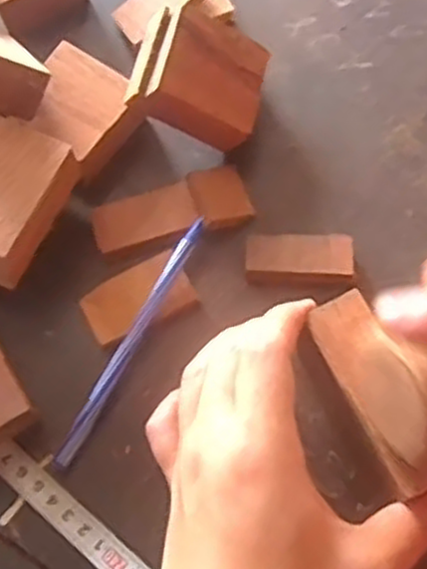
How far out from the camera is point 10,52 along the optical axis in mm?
387

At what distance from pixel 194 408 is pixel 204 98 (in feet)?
0.523

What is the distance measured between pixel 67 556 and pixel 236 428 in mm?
112

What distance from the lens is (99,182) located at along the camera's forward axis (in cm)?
42.1

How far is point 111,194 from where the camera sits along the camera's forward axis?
16.72 inches

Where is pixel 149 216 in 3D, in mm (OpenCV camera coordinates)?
(-33, -35, 400)

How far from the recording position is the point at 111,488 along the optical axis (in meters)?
0.366

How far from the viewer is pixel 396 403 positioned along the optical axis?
29.3cm

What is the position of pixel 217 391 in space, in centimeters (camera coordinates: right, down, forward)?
(0.1, 4.4, 32.1)

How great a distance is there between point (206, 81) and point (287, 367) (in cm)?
16.2

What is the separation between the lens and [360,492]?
1.200 feet

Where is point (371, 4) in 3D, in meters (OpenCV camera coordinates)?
(0.092, -0.165, 0.460)

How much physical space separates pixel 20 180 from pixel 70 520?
0.160 meters

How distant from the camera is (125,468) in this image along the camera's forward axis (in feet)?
1.213

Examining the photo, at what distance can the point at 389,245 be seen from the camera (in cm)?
40.5

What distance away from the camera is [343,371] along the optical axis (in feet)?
1.074

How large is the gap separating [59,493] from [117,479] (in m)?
0.028
